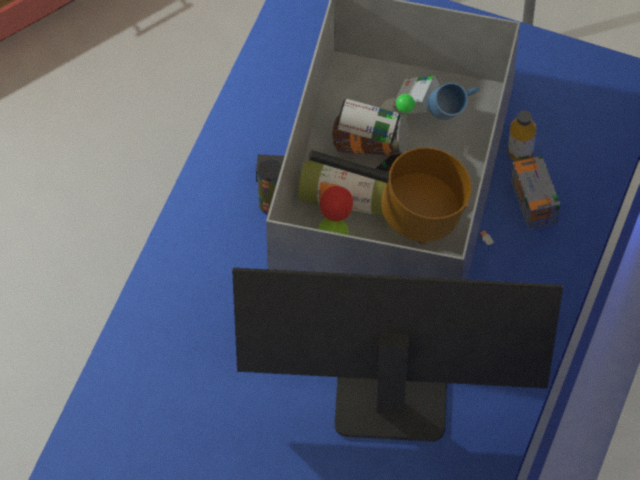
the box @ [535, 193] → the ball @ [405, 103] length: 0.33 metres
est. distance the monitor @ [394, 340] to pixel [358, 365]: 0.15 metres
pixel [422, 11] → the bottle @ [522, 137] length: 0.34 metres
